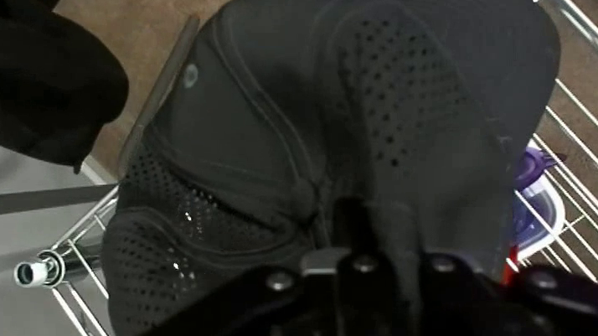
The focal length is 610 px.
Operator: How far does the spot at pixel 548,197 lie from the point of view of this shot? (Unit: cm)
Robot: Estimated at 54.3 centimetres.
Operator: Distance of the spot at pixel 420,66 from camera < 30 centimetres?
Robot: yes
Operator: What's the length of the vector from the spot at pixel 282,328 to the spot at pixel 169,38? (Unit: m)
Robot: I get 1.498 metres.
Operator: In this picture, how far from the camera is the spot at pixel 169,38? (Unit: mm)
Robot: Looks like 1537 millimetres.
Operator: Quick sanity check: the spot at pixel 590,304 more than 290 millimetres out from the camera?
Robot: no
